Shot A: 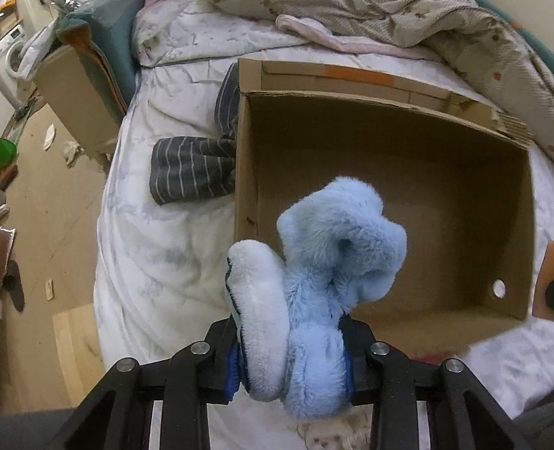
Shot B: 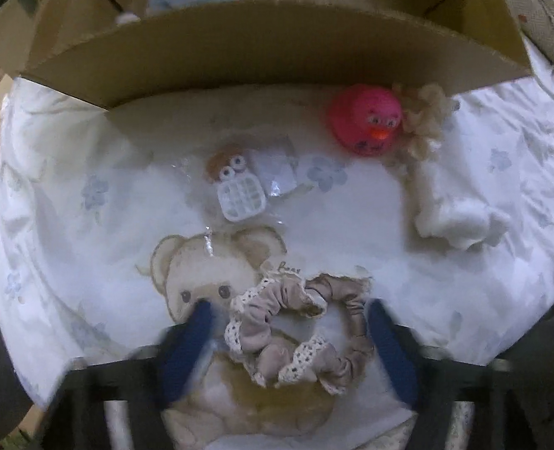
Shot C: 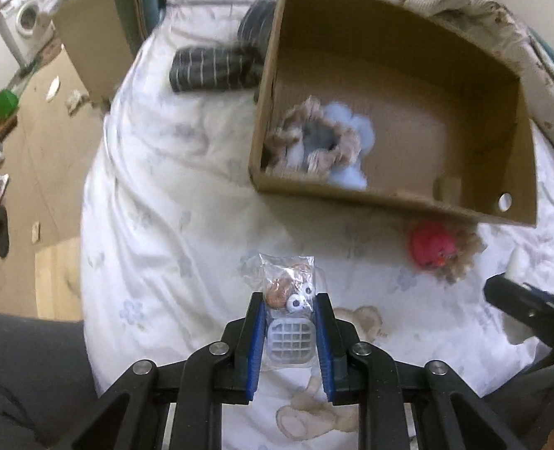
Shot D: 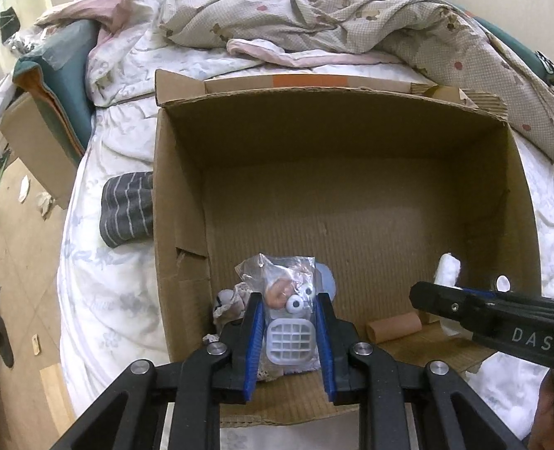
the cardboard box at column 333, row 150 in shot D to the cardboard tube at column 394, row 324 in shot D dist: 6.5in
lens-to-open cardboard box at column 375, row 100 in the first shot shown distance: 6.1in
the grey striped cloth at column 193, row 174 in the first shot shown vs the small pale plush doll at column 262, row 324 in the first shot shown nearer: the small pale plush doll
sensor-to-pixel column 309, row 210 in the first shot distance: 3.5in
